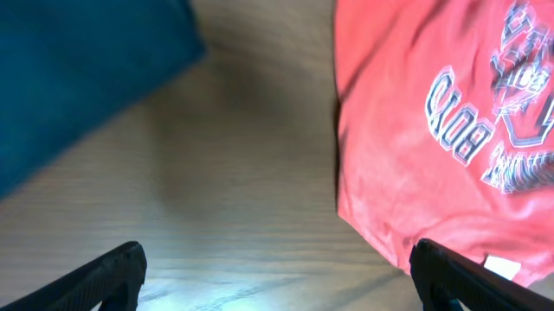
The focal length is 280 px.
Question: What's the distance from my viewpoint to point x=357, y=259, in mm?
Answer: I'd estimate 257 mm.

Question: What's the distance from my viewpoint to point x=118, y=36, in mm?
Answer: I'd estimate 176 mm.

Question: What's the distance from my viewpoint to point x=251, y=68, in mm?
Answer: I'd estimate 254 mm.

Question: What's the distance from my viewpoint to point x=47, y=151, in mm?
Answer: I'd estimate 167 mm.

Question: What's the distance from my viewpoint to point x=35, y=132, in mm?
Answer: I'd estimate 157 mm.

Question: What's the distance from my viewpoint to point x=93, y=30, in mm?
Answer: I'd estimate 167 mm.

